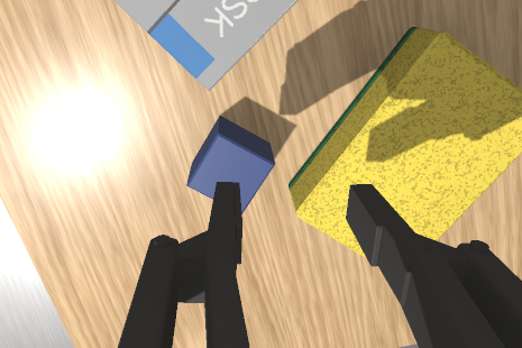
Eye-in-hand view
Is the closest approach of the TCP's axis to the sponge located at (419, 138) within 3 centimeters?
Nope
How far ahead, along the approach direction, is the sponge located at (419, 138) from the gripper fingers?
3.2 centimeters
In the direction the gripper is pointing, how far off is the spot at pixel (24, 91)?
6.8 centimeters
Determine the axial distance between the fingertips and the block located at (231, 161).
3.6 centimeters
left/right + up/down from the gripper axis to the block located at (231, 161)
2.3 centimeters left, then 0.1 centimeters up
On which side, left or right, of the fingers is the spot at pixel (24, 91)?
Left
